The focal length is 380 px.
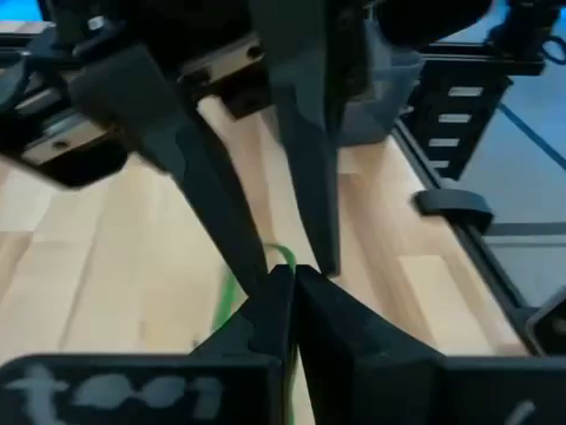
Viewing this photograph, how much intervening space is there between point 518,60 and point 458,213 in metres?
0.370

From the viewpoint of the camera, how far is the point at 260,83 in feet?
0.485

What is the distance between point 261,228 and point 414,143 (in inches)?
8.18

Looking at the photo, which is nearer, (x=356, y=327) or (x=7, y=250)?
(x=356, y=327)

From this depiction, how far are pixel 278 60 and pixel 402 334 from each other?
0.249ft

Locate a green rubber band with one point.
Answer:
(278,256)

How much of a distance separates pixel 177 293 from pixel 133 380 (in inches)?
8.60

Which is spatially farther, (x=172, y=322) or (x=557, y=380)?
(x=172, y=322)

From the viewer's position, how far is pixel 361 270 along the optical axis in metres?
0.270

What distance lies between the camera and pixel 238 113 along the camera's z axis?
0.156 m

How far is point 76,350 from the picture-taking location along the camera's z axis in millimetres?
208

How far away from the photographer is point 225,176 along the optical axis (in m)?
0.115

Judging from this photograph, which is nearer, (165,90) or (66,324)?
(165,90)

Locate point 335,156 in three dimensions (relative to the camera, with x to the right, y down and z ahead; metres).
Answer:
(0.015, -0.016, 0.113)

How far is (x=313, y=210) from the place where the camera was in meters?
0.098

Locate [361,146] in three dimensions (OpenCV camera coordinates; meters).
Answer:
(0.078, -0.066, 0.391)

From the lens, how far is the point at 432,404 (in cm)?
3.9

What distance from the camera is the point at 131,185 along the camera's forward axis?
31.8cm
